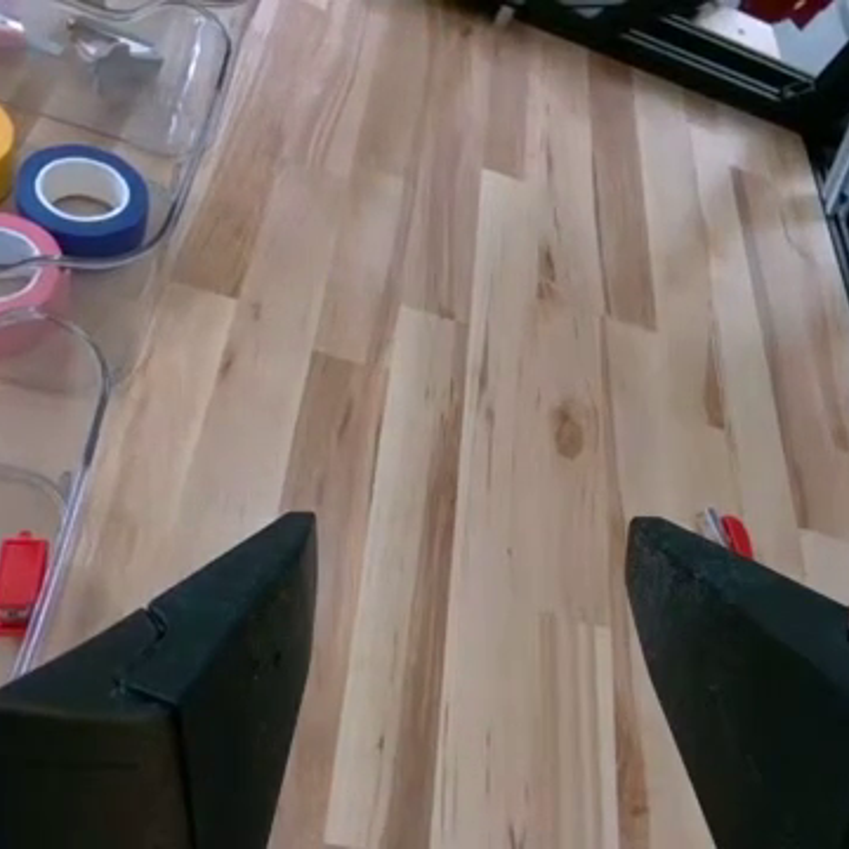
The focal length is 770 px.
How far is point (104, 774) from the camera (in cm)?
4.8
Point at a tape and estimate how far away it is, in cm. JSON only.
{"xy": [69, 168], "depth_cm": 38.6}
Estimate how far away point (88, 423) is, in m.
0.35
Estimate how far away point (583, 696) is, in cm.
36.8
